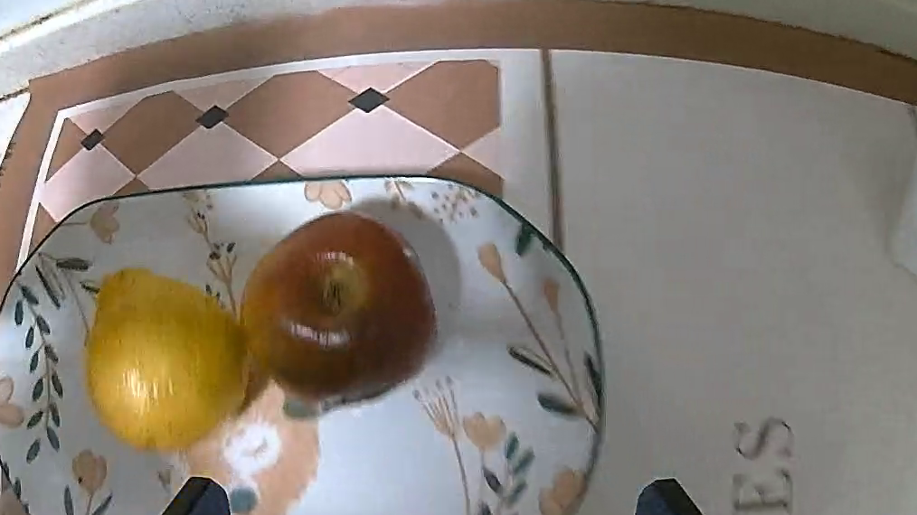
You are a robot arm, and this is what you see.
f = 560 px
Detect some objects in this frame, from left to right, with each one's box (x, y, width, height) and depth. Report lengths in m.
yellow lemon: [86, 268, 163, 183]; 0.167 m
red apple: [242, 211, 194, 193]; 0.161 m

